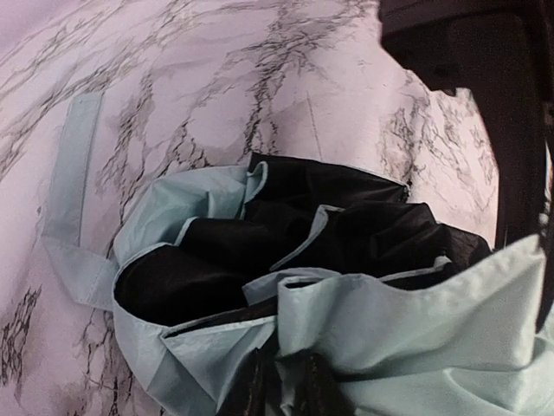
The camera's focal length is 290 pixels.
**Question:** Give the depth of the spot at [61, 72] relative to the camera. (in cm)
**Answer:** 21.5 cm

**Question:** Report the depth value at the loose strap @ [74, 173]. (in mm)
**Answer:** 168 mm

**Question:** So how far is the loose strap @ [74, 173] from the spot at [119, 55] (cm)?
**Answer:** 14.3 cm

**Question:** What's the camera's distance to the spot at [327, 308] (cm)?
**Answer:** 8.1 cm

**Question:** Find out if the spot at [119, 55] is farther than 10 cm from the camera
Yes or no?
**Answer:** yes

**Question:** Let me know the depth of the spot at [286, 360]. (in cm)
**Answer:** 8.6 cm

